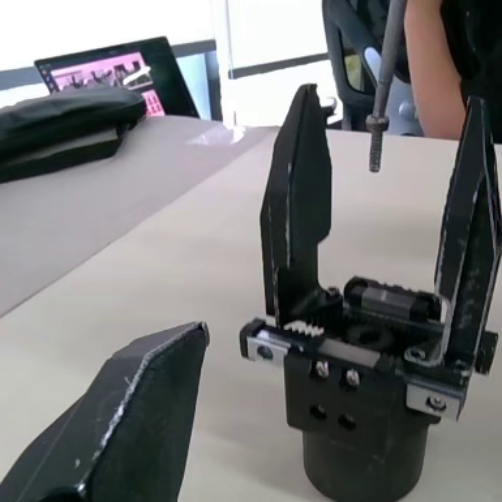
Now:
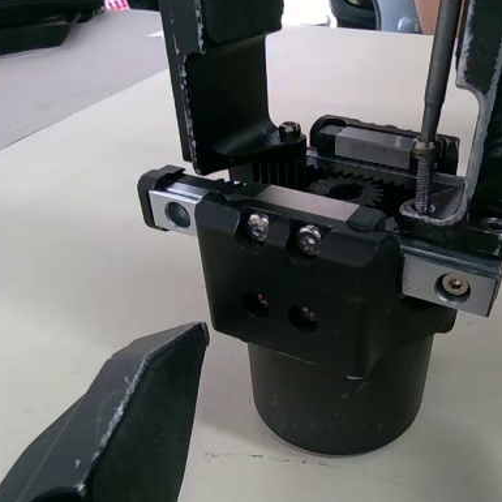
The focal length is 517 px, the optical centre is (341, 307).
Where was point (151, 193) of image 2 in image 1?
[248, 339]
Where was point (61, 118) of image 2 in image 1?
[127, 228]
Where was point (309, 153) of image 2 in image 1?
[344, 305]
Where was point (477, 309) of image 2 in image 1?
[451, 416]
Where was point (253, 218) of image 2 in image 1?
[319, 364]
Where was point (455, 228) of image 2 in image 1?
[437, 368]
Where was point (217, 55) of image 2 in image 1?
[292, 261]
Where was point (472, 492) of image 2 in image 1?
out of view
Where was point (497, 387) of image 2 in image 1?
[476, 458]
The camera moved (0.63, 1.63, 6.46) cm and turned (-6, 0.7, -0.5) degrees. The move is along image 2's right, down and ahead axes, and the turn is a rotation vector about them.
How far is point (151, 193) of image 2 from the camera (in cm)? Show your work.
Same point in image 1: (248, 339)
Lens distortion: small
Without the rotation = (248, 339) rotated by (6, -0.7, 0.5) degrees = (242, 284)
Parallax in x = 242 - 151 = 91 px
Pixels from centre = 242 - 341 = -99 px
Depth = (focal length · move right - pixels from centre · move ahead) / parallax = (517 · 0.63 - (-99) · 6.46) / 91 = (325.71 - (-639.54)) / 91 = 965.25 / 91 = 10.6 cm
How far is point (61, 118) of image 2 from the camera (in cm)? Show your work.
Same point in image 1: (127, 228)
Lens distortion: small
Without the rotation = (127, 228) rotated by (6, -0.7, 0.5) degrees = (116, 169)
Parallax in x = 116 - 61 = 55 px
Pixels from centre = 116 - 341 = -225 px
Depth = (focal length · move right - pixels from centre · move ahead) / parallax = (517 · 0.63 - (-225) · 6.46) / 55 = (325.71 - (-1453.5)) / 55 = 1779.21 / 55 = 32.3 cm
